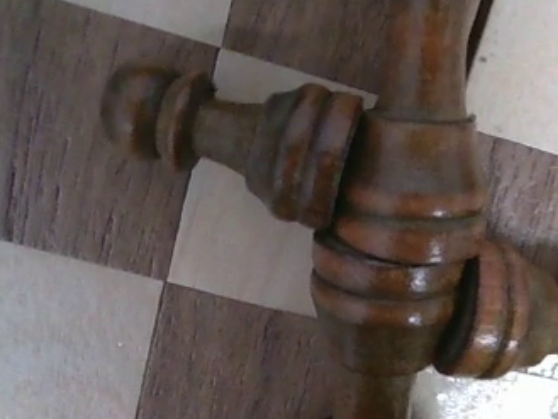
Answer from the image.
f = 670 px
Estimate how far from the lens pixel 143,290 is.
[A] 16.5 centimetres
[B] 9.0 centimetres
B
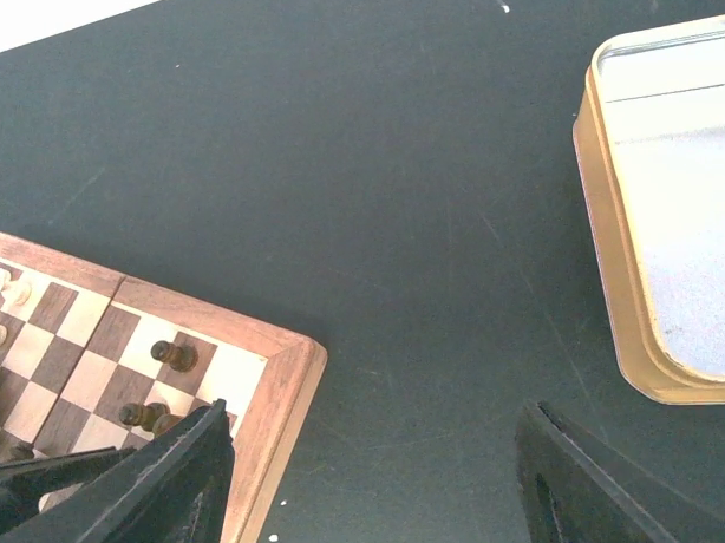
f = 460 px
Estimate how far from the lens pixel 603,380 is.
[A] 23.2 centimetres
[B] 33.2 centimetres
A
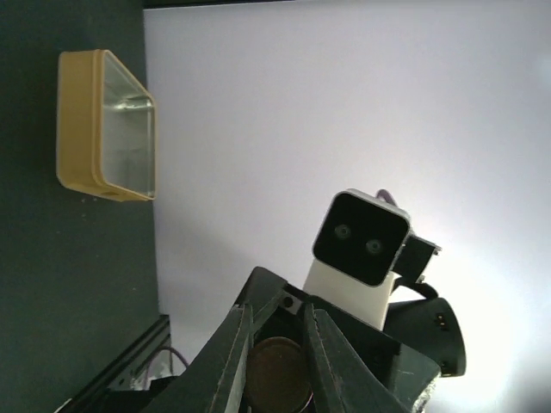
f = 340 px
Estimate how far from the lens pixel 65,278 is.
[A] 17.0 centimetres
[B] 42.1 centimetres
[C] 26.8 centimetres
B
